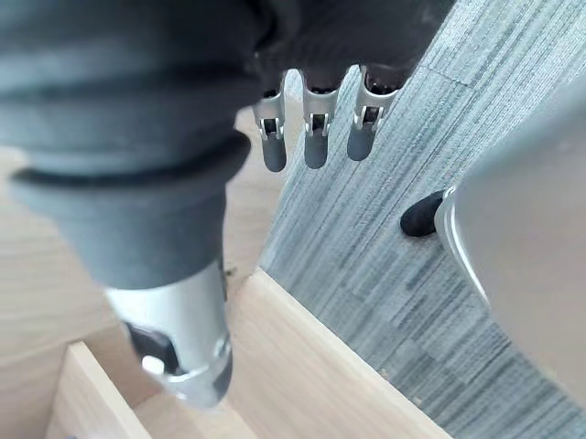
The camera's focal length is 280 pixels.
The distance from the camera to point (507, 173) comes out to 17.5 cm.
Judging by eye, point (418, 78) is 55.4 cm from the camera.
Of point (202, 278) and point (396, 326), the one nearer the lens is point (202, 278).
